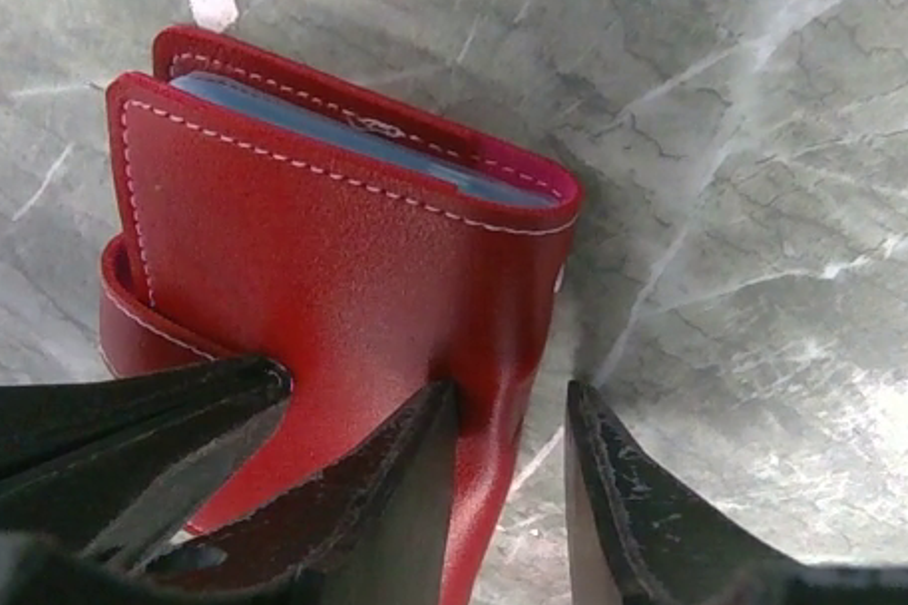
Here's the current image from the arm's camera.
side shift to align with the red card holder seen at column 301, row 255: left: 1.3 in
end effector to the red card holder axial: 0.4 in
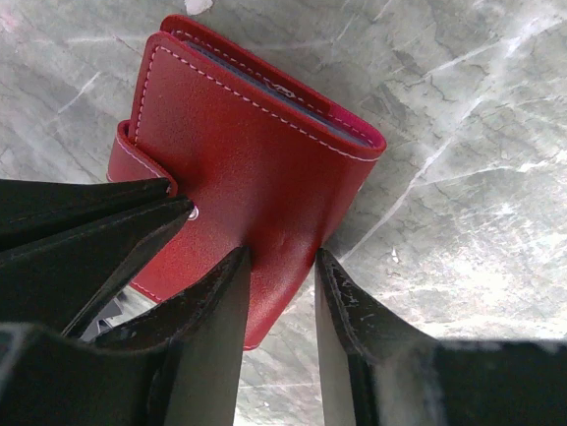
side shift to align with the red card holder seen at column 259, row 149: left: 0.2 in
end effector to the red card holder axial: 0.4 in
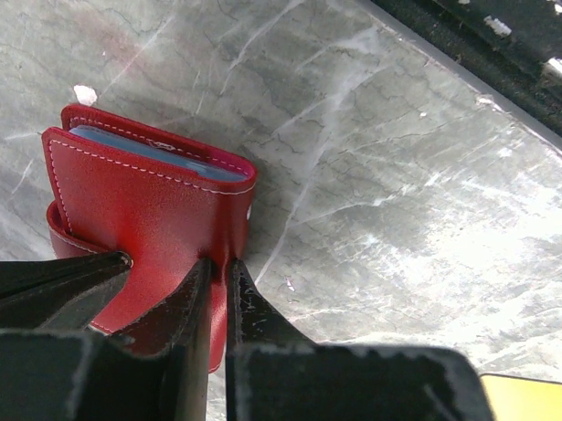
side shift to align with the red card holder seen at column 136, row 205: left: 1.2 in
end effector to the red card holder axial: 0.4 in
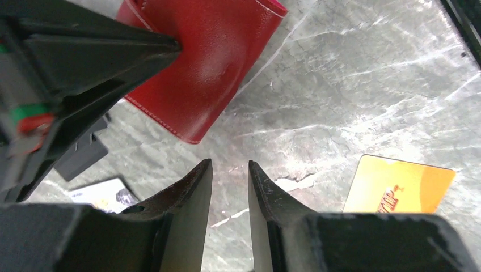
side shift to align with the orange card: right: 4.3 in
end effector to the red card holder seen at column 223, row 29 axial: 2.0 in
